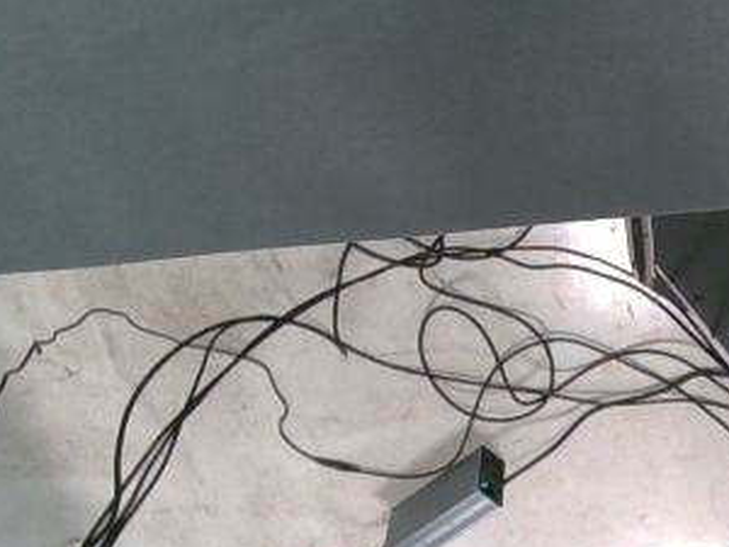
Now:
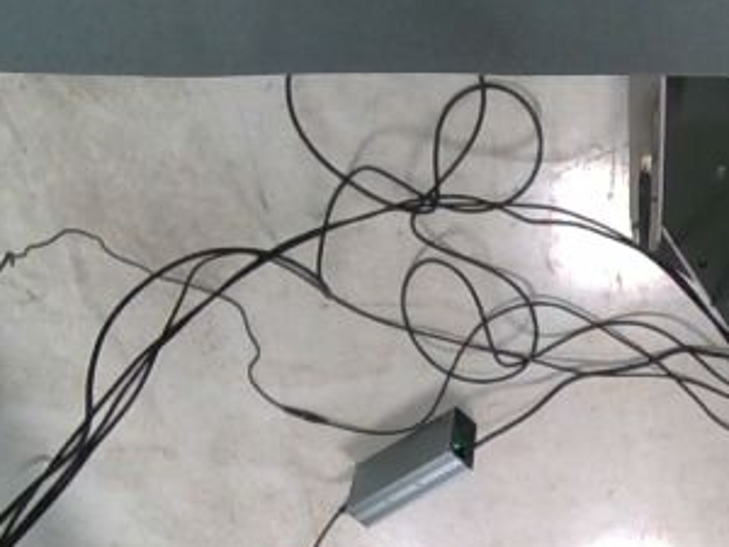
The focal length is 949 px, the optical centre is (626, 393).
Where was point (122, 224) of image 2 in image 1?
[147, 299]
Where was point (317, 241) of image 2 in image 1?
[331, 300]
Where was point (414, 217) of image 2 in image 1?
[421, 270]
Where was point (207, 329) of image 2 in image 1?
[236, 390]
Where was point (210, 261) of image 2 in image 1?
[232, 326]
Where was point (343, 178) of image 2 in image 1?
[349, 242]
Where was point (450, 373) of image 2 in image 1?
[473, 414]
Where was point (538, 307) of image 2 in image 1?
[552, 343]
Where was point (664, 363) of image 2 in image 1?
[683, 387]
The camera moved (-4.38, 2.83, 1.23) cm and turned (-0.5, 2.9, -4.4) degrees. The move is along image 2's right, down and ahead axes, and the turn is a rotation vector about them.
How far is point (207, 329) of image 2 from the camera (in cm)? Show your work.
Same point in image 1: (236, 390)
Lens distortion: small
With the camera's turn undone = (236, 390) rotated by (0.5, -2.9, 4.4) degrees = (180, 349)
Disparity in x = 180 - 207 = -27 px
Pixels from centre = 180 - 626 = -446 px
Depth = (focal length * move right - pixels from centre * move ahead) / disparity = (949 * (-4.38) - (-446) * 1.23) / (-27) = (-4156.62 - (-548.58)) / (-27) = -3608.04 / (-27) = 133.6 cm
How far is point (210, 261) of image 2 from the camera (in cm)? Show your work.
Same point in image 1: (232, 326)
Lens distortion: small
With the camera's turn undone = (232, 326) rotated by (0.5, -2.9, 4.4) degrees = (181, 283)
Disparity in x = 181 - 210 = -29 px
Pixels from centre = 181 - 626 = -445 px
Depth = (focal length * move right - pixels from centre * move ahead) / disparity = (949 * (-4.38) - (-445) * 1.23) / (-29) = (-4156.62 - (-547.35)) / (-29) = -3609.27 / (-29) = 124.5 cm
